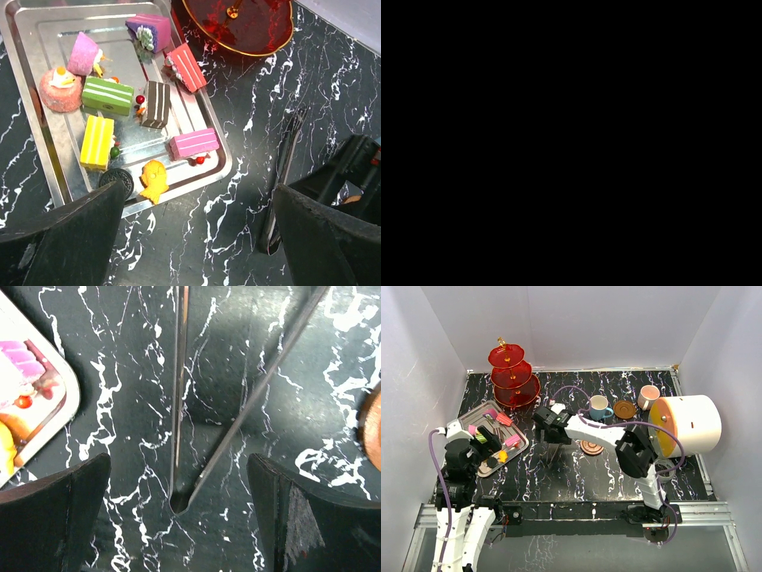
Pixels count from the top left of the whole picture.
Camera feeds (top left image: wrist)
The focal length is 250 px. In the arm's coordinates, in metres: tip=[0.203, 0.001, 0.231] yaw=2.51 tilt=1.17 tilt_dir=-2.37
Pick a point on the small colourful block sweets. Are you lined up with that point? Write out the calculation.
Small colourful block sweets: pixel (107, 95)
Spot straight below the gripper: (143, 208)
Offset right in the image ≈ -0.061 m
Offset up in the image ≈ 0.148 m
Image right, in the arm's axes = (cos(yaw), sin(yaw)) = (cos(2.51), sin(2.51)) = (-0.807, 0.590)
Image up, in the arm's axes = (-sin(yaw), cos(yaw)) = (-0.590, -0.807)
Move = offset right · image right + offset up · image up = -0.061 · (-0.807, 0.590) + 0.148 · (-0.590, -0.807) = (-0.038, -0.155) m
New position = tip + move = (0.203, 0.001) + (-0.038, -0.155) = (0.165, -0.154) m
Length of the move = √((-0.038)² + (-0.155)²) = 0.160 m
Lined up (within 0.02 m)? 0.160 ≥ 0.02, so no
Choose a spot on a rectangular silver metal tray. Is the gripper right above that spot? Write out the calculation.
Rectangular silver metal tray: pixel (218, 154)
Spot straight below the gripper: (143, 208)
Offset right in the image ≈ 0.116 m
Offset up in the image ≈ 0.090 m
Image right, in the arm's axes = (cos(yaw), sin(yaw)) = (cos(2.51), sin(2.51)) = (-0.807, 0.590)
Image up, in the arm's axes = (-sin(yaw), cos(yaw)) = (-0.590, -0.807)
Move = offset right · image right + offset up · image up = 0.116 · (-0.807, 0.590) + 0.090 · (-0.590, -0.807) = (-0.147, -0.004) m
New position = tip + move = (0.203, 0.001) + (-0.147, -0.004) = (0.056, -0.003) m
Length of the move = √((-0.147)² + (-0.004)²) = 0.147 m
Lined up (within 0.02 m)? 0.147 ≥ 0.02, so no
